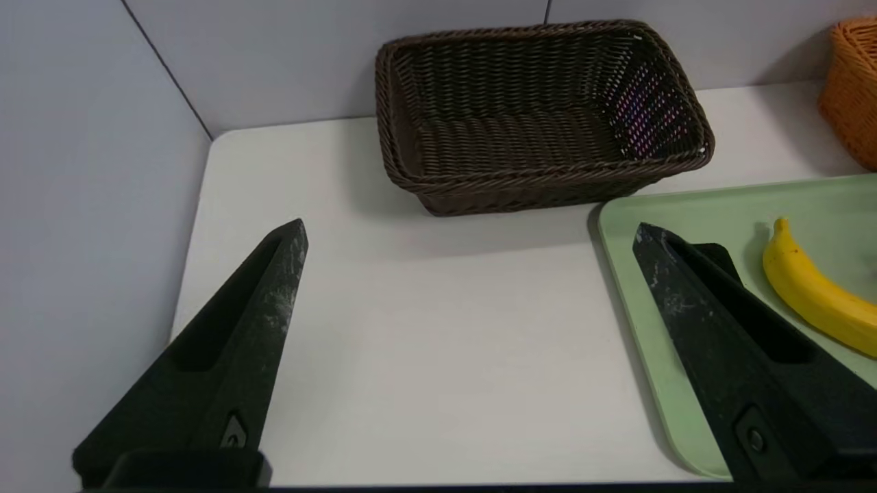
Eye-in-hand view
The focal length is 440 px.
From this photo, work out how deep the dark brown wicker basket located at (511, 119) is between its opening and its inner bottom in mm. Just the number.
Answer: 101
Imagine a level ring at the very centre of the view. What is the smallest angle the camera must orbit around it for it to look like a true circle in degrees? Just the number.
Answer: 31
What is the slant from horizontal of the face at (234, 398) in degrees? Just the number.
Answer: 89
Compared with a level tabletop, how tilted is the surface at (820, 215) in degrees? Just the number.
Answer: 1
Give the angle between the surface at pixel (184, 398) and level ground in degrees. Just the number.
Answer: 29
